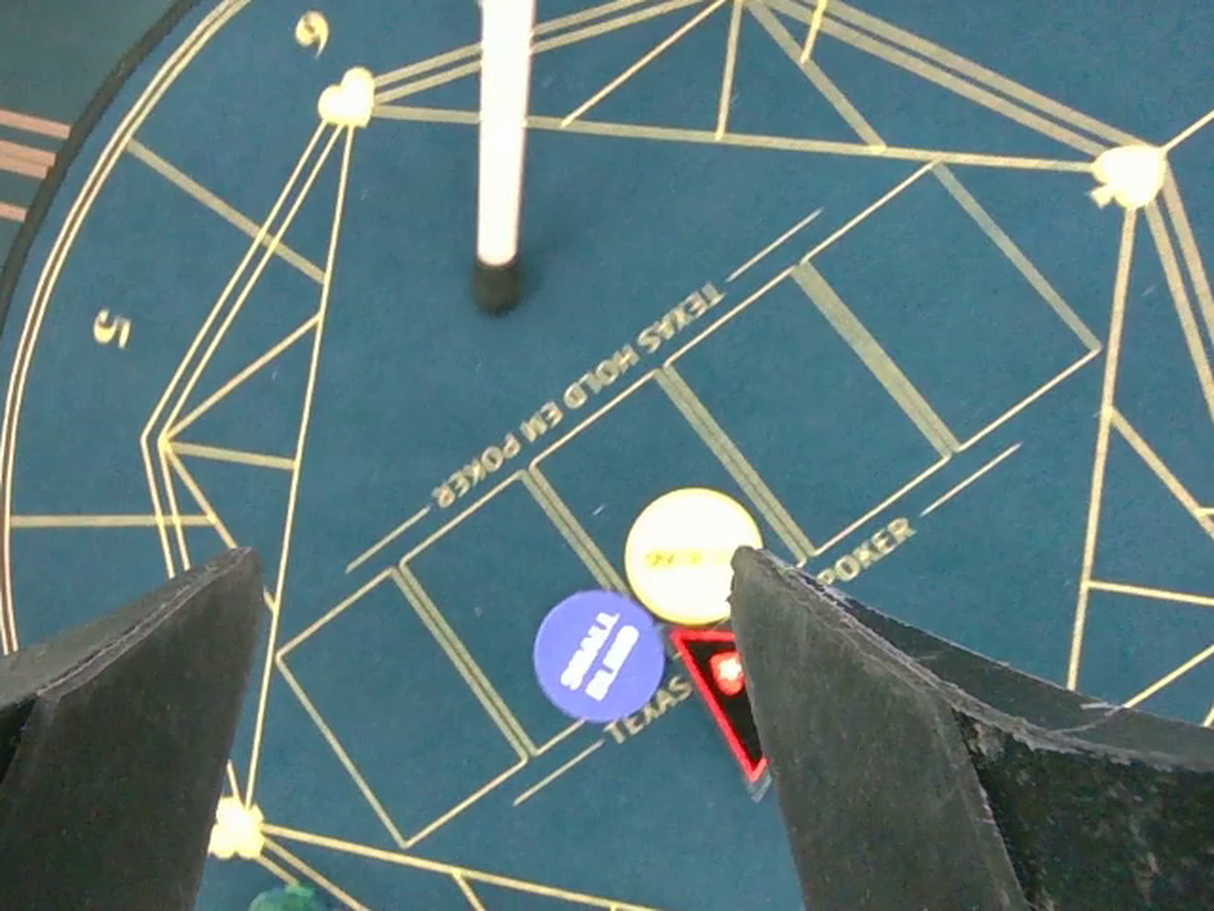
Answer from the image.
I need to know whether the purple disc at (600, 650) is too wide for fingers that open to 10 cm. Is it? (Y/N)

N

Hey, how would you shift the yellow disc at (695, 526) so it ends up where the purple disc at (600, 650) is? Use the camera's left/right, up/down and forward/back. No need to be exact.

left: 3 cm, down: 5 cm and forward: 0 cm

